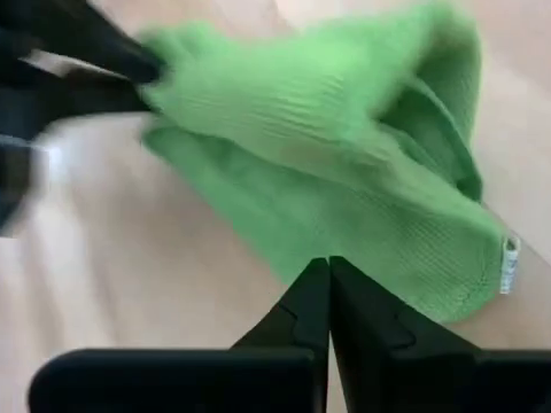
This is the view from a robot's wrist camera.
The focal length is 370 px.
Looking at this photo, what's the depth of the small white tag at pixel x=509, y=264? [centimeters] Just the number.
13.2
Depth to the spot at pixel x=324, y=277, please. [centimeters] Just the number.
9.0
The spot at pixel x=522, y=278 — depth? [centimeters] Just the number.
13.0
Given the spot at pixel x=273, y=311 and the spot at pixel x=465, y=231, return the one farther from the camera.
spot at pixel x=465, y=231
